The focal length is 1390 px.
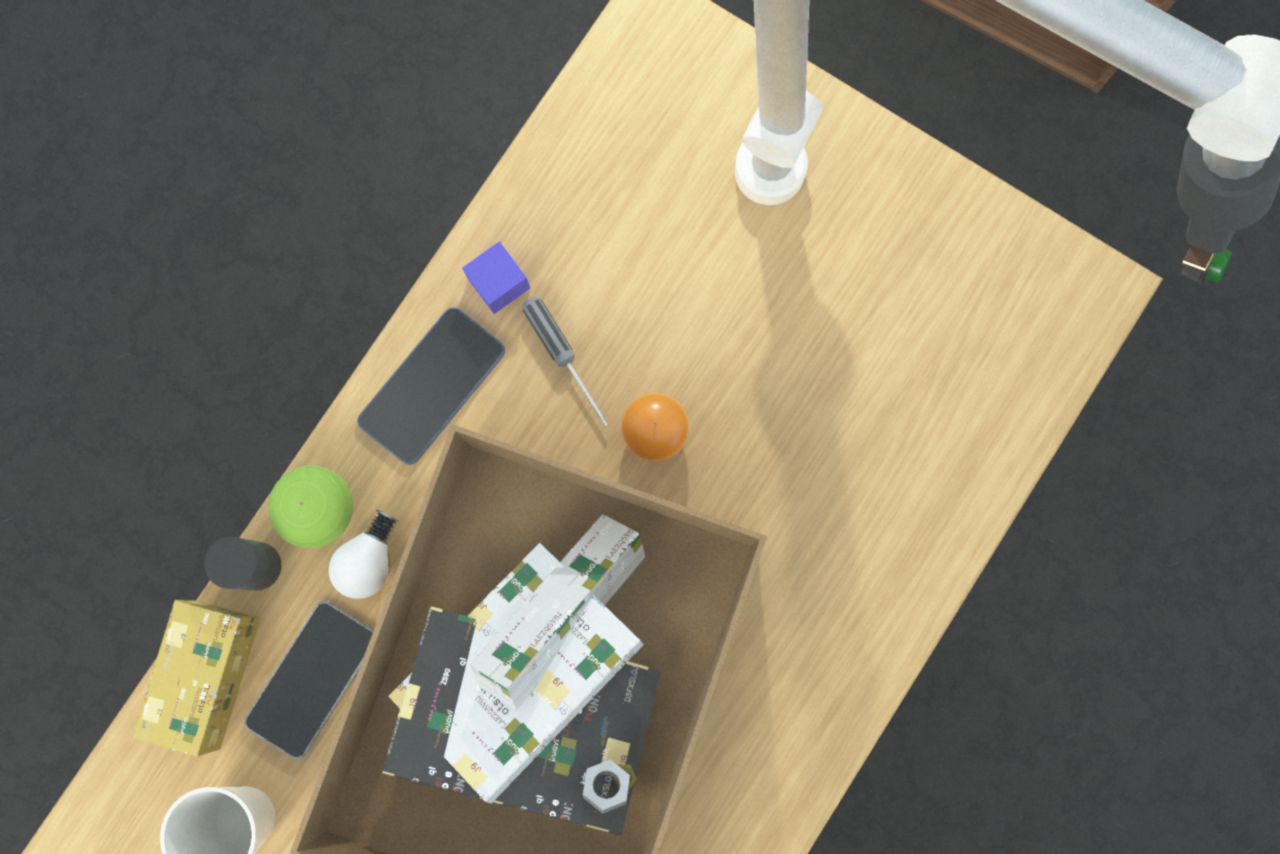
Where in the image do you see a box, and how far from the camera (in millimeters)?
(196, 677), 1277 millimeters

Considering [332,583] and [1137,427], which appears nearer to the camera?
[332,583]

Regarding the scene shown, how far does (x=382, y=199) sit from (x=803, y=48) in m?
1.10

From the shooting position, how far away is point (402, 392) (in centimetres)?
137.4

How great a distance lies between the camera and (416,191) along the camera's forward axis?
2068mm

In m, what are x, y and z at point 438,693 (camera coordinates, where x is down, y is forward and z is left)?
(0.240, 1.256, 0.181)

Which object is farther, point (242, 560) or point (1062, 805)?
point (1062, 805)

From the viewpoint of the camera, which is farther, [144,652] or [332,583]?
[144,652]

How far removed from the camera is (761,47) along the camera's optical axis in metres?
1.09

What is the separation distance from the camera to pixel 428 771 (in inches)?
48.70

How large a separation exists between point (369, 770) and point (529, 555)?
0.862 feet

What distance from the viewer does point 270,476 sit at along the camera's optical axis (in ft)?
6.60

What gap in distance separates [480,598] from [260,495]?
0.77 m

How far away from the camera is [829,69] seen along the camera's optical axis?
6.853 feet

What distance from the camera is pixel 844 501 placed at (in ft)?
4.48

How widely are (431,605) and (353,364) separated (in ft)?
2.50

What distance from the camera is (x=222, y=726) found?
52.05 inches

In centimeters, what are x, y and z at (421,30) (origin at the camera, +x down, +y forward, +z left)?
(-59.7, 210.2, 32.9)
